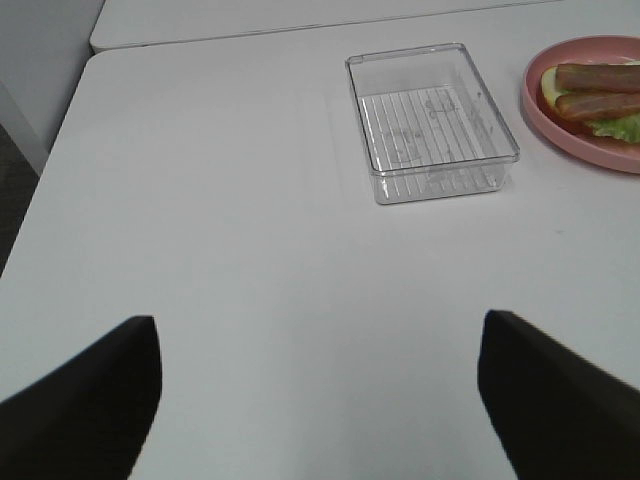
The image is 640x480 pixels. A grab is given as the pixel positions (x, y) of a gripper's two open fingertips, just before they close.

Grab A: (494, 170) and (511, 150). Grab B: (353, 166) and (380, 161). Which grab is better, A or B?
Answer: B

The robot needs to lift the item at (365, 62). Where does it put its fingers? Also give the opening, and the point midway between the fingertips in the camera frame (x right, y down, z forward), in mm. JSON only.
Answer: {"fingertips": [[485, 155], [521, 164]], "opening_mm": 34, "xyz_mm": [178, -56, 476]}

